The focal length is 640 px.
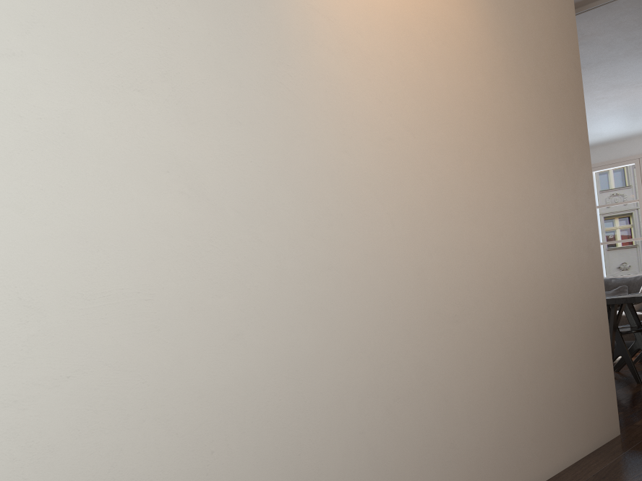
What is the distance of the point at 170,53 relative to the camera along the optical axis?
1465mm

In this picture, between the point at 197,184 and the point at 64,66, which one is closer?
the point at 64,66

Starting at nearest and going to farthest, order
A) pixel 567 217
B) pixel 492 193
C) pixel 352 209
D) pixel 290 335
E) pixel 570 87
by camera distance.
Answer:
pixel 290 335 → pixel 352 209 → pixel 492 193 → pixel 567 217 → pixel 570 87

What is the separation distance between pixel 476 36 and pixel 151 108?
1.65 meters

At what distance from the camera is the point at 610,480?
8.30ft

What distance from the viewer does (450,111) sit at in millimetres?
2387

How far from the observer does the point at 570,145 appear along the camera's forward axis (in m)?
3.25

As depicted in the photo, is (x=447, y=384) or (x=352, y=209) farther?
(x=447, y=384)

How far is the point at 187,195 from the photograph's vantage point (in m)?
1.44

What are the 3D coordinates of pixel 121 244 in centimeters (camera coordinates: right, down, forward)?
(-41, 1, 130)

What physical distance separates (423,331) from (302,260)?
0.59 m

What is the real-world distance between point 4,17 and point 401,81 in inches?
51.1

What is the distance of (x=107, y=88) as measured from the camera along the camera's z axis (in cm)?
133

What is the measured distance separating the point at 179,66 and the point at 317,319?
72 cm

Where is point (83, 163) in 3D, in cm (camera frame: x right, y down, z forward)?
(-47, -15, 127)

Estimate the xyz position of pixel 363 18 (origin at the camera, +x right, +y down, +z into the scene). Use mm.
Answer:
(132, -694, 2050)

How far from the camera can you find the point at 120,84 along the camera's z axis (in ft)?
4.45

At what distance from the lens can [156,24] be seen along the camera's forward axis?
57.0 inches

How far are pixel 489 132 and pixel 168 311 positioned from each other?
1704 mm

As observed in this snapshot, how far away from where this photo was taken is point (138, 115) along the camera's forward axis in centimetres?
138

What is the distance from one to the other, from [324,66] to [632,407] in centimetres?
327

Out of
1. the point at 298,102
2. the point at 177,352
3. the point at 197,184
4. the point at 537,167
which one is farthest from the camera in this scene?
the point at 537,167
